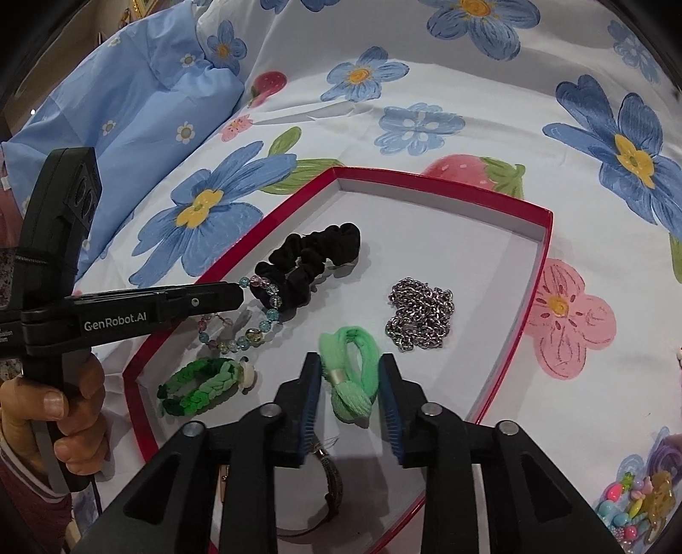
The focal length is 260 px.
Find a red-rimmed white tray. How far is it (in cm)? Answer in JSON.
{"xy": [477, 243], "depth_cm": 16.8}
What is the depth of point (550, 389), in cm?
10.0
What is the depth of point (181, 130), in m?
0.40
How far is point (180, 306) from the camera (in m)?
0.13
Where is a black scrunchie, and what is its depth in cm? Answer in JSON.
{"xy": [337, 243], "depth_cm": 18.4}
